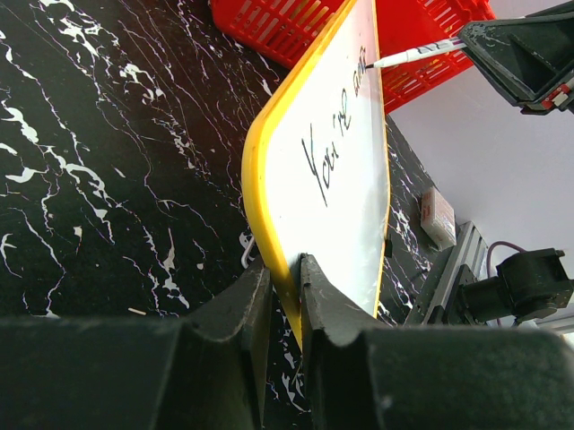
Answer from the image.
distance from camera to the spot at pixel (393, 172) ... 0.637 meters
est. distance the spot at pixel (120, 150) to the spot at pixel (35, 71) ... 0.081 meters
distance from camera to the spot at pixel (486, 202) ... 0.771 meters
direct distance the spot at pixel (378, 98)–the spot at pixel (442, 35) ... 0.251 meters
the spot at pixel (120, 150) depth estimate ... 0.276 meters
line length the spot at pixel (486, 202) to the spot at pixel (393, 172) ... 0.287 meters
